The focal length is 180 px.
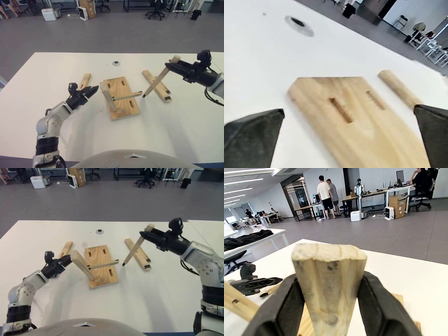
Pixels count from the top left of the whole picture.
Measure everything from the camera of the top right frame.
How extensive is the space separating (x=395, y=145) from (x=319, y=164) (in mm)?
108

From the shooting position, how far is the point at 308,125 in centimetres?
20.2

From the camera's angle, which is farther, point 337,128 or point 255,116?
point 337,128

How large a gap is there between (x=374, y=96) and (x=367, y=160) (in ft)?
0.458

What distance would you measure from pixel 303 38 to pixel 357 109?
0.207 meters

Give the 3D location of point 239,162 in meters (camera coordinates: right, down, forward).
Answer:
(-0.033, 0.027, 0.059)

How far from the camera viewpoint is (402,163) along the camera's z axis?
0.658 feet

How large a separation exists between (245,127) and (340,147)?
5.23 inches

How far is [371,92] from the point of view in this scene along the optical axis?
0.993ft

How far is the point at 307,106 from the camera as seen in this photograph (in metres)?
0.205

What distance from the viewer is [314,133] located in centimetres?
19.8

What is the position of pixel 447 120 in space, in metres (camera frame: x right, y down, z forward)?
(0.043, 0.014, 0.067)

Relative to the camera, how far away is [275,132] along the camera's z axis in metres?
0.089

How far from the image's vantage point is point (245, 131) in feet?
0.206

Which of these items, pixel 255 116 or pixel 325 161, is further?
pixel 325 161

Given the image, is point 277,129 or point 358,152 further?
point 358,152

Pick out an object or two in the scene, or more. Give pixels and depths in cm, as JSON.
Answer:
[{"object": "seat board", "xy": [377, 137], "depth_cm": 21.5}]

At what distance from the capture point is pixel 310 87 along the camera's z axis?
8.44 inches
